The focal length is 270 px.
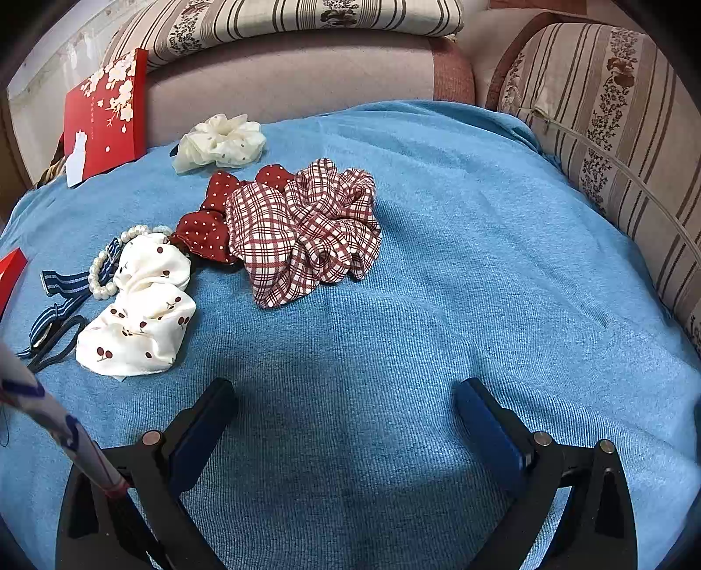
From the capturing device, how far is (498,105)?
1.134 ft

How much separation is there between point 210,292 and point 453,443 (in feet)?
0.452

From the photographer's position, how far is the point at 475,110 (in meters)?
0.319

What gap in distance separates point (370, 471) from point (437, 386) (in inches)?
1.66

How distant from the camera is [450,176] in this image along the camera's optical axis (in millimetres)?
203

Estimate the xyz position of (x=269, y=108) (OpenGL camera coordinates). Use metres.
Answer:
(-0.137, 0.341, -0.372)

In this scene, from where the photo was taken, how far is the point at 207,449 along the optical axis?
0.234 feet

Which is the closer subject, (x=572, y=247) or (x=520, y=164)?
(x=572, y=247)

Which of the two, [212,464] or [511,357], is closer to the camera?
[212,464]

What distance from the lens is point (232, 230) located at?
0.338 ft

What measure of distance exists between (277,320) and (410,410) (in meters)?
0.070

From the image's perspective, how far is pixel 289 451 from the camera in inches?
3.41

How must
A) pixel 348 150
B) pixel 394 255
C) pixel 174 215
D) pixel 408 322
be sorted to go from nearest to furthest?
pixel 408 322 < pixel 394 255 < pixel 174 215 < pixel 348 150

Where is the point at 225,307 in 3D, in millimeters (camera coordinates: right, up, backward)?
(-62, -3, -127)

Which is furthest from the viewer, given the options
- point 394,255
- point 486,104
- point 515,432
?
point 486,104

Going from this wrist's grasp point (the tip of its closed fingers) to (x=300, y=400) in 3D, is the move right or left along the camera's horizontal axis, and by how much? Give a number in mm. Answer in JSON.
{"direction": "left", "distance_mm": 19}

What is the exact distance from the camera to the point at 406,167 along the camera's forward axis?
0.211 metres

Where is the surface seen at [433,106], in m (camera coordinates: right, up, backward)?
(0.148, 0.332, -0.353)

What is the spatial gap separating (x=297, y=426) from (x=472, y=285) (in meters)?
0.109

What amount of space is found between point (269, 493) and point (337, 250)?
103 mm

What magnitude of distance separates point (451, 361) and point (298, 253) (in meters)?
0.080

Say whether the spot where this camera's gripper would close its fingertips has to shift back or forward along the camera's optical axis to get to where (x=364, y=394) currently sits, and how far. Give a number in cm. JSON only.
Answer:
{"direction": "back", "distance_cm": 2.9}

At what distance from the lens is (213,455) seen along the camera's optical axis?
8.3 cm

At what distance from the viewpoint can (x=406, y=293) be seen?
130 millimetres

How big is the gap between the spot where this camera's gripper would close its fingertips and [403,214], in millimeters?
99

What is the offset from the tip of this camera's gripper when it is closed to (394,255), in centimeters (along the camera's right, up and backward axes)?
(2.5, 6.2, -1.6)

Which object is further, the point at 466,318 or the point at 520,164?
the point at 520,164
